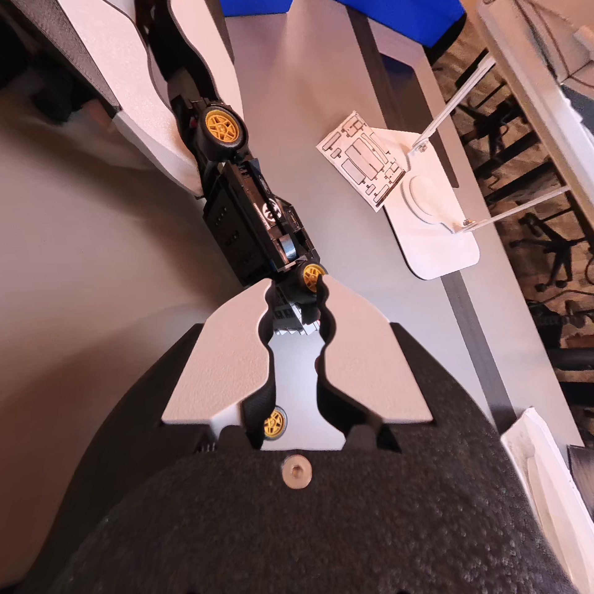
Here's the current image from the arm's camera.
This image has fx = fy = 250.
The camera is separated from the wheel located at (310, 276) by 5.6 inches.
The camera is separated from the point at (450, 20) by 18.4 inches.
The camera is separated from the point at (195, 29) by 5.3 inches.
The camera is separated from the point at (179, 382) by 2.8 inches.
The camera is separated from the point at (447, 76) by 90.5 inches.
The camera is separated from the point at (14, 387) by 5.5 inches.
